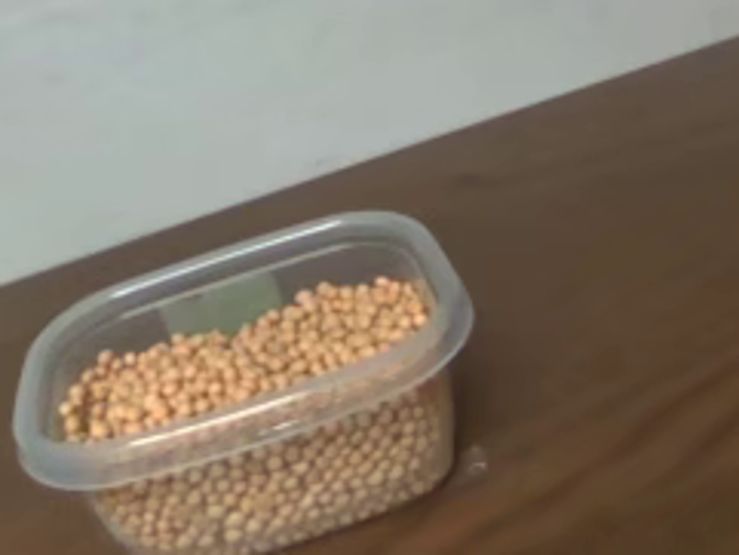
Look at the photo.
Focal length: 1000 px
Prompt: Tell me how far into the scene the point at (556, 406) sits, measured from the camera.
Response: 38.4 centimeters

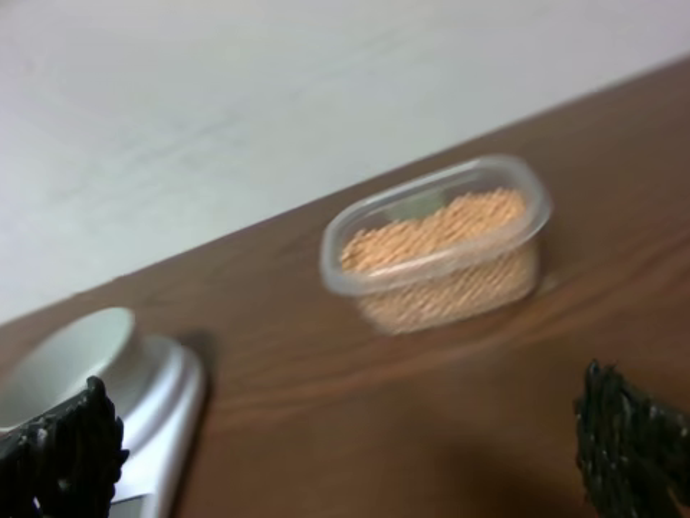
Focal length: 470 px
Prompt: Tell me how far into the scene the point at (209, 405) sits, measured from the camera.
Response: 38.0 centimeters

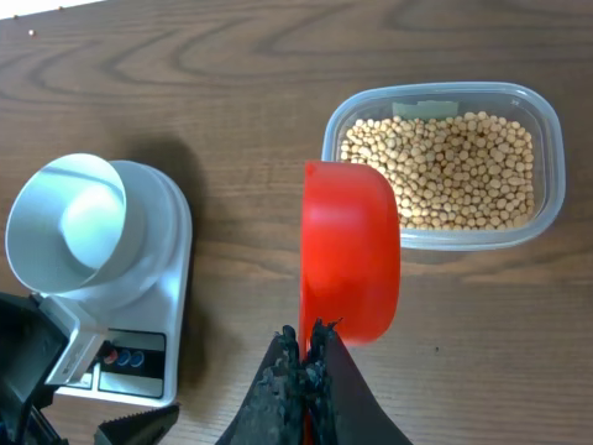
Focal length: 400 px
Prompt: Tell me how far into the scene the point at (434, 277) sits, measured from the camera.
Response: 32.8 centimeters

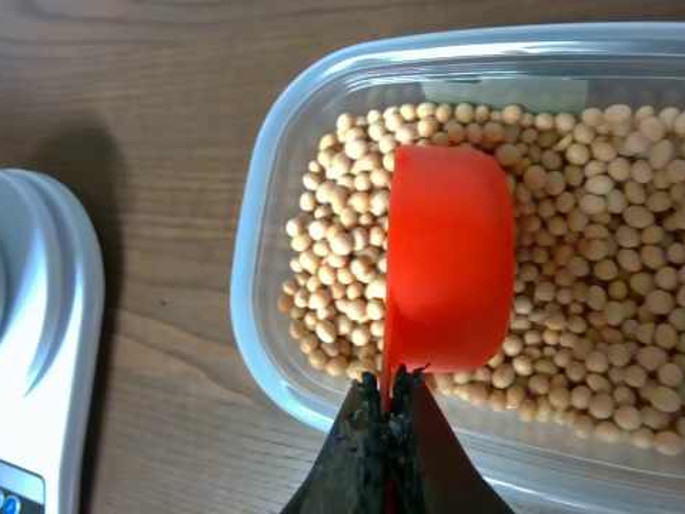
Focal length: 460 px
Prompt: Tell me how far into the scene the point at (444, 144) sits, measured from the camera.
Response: 14.4 centimeters

